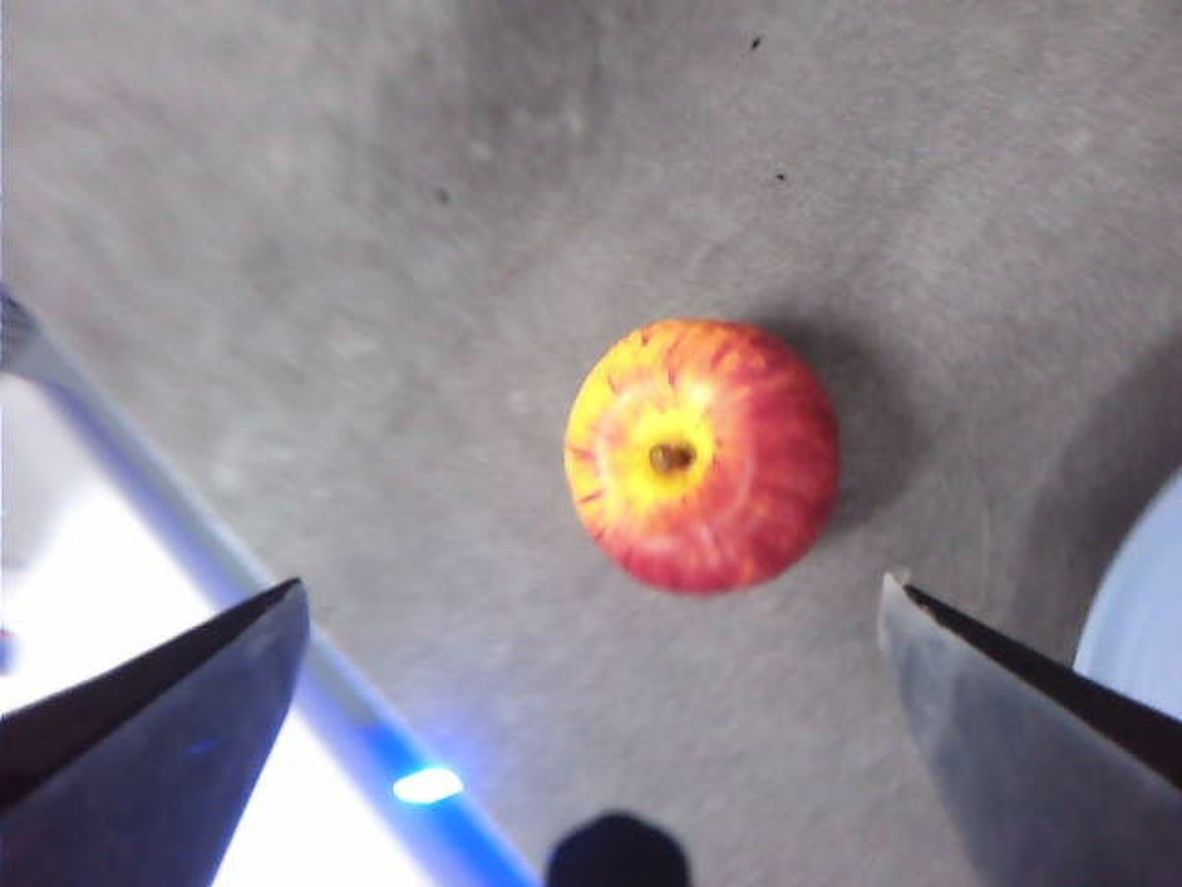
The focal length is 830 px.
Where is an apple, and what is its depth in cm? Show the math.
Pixel: (702, 453)
Opposite edges: (564, 456), (839, 456)
Apparent size = 839 - 564 = 275 px
Real size ≈ 6.9 cm
Depth = focal length × real size / apparent size = 830 × 6.9 / 275 = 20.8 cm
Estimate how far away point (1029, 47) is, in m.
0.244
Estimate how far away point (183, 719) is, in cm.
9.4
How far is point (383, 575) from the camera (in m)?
0.296
